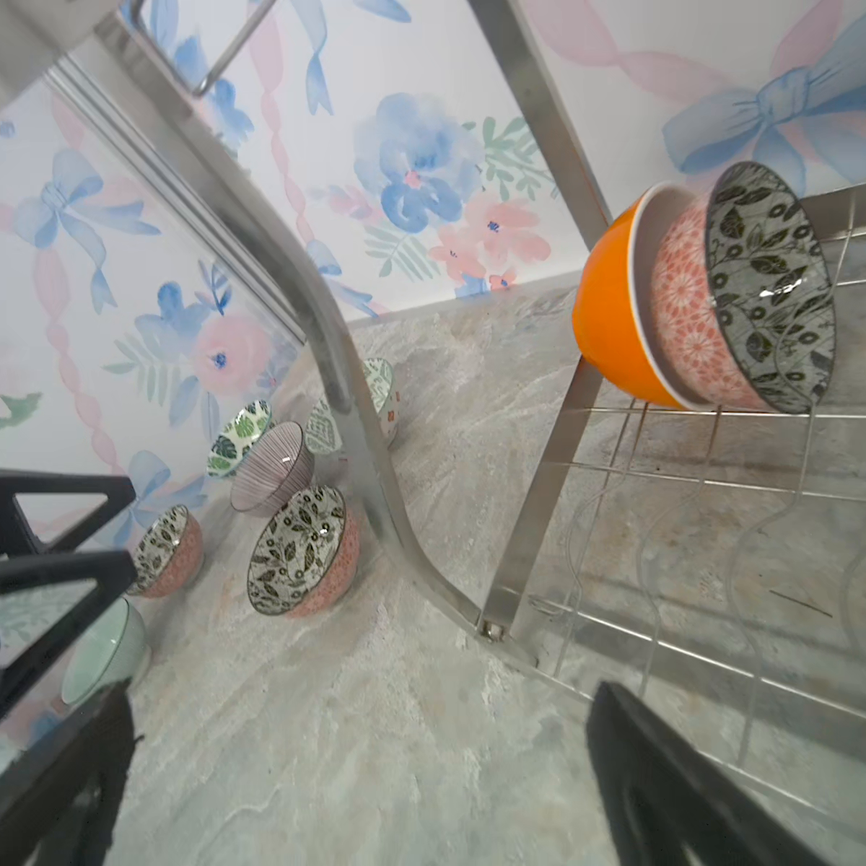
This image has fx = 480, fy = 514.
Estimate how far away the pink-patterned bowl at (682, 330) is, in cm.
22.0
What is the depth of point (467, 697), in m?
0.31
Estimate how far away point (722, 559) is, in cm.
26.1
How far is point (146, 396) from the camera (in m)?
0.75
